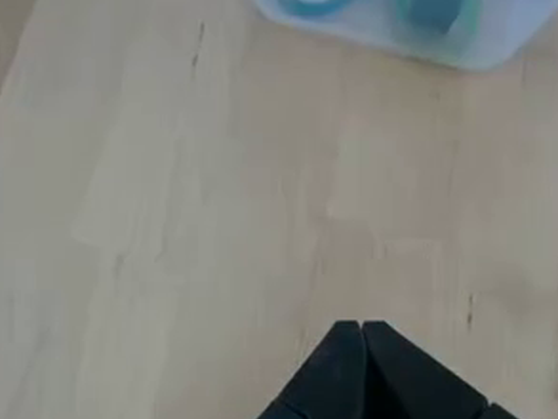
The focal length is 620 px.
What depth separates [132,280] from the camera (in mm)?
229

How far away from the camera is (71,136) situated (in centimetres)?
25.0

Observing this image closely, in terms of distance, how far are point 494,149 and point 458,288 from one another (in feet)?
0.21

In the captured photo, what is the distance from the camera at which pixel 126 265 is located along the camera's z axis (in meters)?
0.23

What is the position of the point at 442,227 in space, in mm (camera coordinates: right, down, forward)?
(65, 7, 243)

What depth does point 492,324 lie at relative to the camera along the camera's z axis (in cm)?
22.9

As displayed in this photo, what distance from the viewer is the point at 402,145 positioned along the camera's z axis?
0.26 metres

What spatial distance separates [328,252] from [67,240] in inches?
3.91

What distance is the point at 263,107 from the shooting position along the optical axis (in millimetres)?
259

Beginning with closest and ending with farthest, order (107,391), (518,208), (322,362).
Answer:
(322,362)
(107,391)
(518,208)

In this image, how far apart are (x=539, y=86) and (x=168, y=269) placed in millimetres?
176

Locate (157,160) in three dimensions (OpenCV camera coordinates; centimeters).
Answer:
(-4.8, -1.9, 24.8)

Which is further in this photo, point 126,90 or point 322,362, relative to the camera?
point 126,90

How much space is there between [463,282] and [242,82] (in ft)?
0.40

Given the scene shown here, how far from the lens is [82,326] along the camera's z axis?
222 millimetres

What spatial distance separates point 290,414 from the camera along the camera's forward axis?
69 millimetres

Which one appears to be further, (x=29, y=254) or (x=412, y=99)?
(x=412, y=99)

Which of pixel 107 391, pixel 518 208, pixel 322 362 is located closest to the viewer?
pixel 322 362

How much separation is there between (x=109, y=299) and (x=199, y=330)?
0.115 ft

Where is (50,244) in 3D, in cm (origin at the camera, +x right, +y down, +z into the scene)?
(-8.6, 1.3, 23.3)

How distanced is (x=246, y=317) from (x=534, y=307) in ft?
0.36

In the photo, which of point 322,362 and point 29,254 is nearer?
point 322,362

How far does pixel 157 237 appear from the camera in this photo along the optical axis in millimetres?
236
